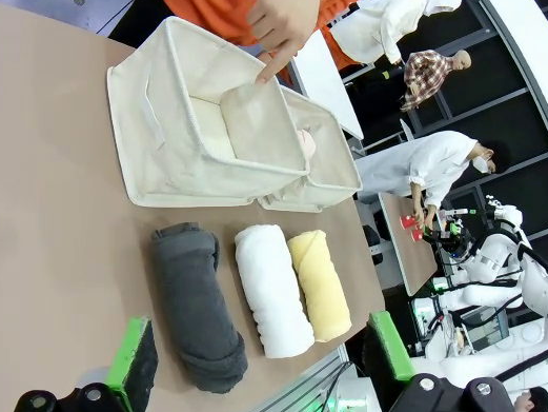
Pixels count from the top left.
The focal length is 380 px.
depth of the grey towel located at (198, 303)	420 millimeters
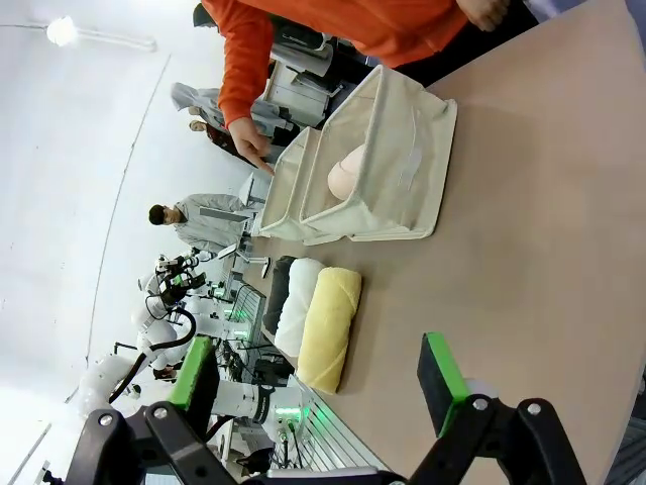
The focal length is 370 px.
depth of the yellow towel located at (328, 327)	607 millimeters
